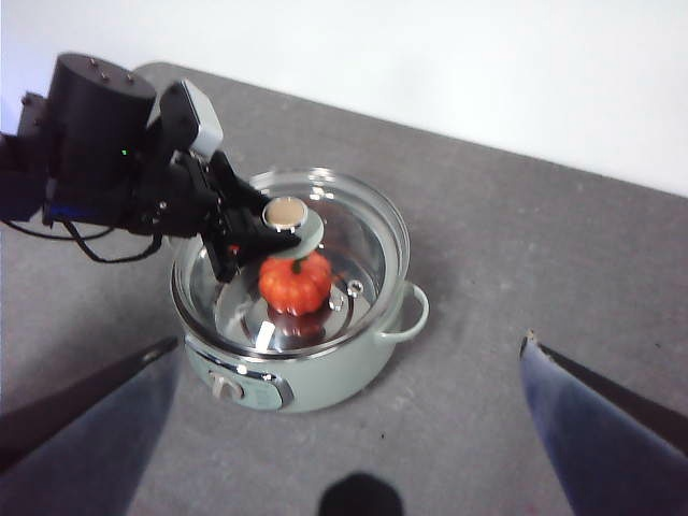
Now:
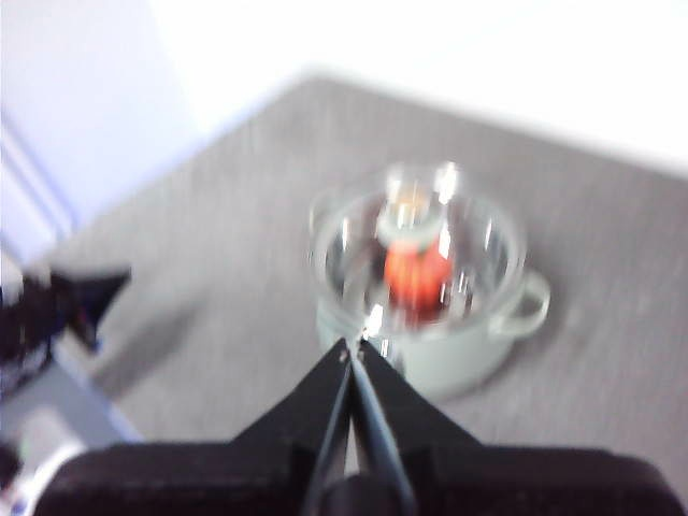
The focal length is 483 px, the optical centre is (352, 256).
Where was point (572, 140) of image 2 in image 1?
[430, 125]
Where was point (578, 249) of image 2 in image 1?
[445, 237]
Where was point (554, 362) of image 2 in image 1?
[433, 354]
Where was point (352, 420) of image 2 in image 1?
on the gripper
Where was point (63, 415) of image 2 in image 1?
out of view
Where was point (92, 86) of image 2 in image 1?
out of view
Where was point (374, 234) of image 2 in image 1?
hidden
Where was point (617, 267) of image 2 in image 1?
[480, 251]
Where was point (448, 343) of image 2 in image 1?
[334, 361]
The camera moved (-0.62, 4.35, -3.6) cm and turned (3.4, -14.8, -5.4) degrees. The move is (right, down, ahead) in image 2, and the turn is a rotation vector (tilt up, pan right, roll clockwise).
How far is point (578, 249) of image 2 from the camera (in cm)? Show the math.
Match in image 1: (445, 237)
Lens distortion: small
With the camera's turn undone = (445, 237) rotated by (-3.4, 14.8, 5.4) degrees = (584, 281)
Parallax in y = 281 - 249 = 32 px
Pixels from centre = 281 - 256 = 25 px
Depth = (focal length * move down - pixels from centre * move ahead) / parallax = (483 * 4.35 - 25 * (-3.6)) / 32 = (2101.05 - (-90)) / 32 = 2191.05 / 32 = 68.5 cm
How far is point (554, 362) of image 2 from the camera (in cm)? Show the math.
Match in image 1: (433, 354)
Lens distortion: small
With the camera's turn undone = (433, 354) rotated by (-3.4, 14.8, 5.4) degrees = (560, 408)
Parallax in y = 408 - 362 = 46 px
Pixels from centre = 408 - 256 = 152 px
Depth = (focal length * move down - pixels from centre * move ahead) / parallax = (483 * 4.35 - 152 * (-3.6)) / 46 = (2101.05 - (-547.2)) / 46 = 2648.25 / 46 = 57.6 cm
